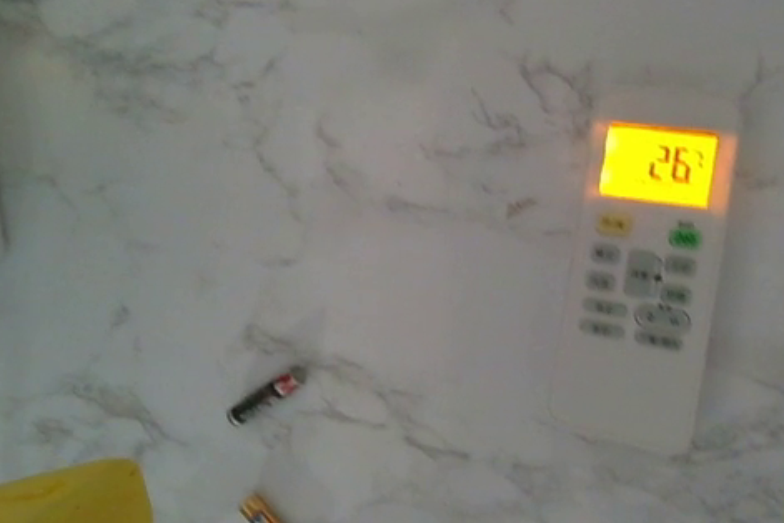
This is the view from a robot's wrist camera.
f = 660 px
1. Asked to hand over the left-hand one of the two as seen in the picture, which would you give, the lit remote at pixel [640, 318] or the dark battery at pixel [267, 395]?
the dark battery
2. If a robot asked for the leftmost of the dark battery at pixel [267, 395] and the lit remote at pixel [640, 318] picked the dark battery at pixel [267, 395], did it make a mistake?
no
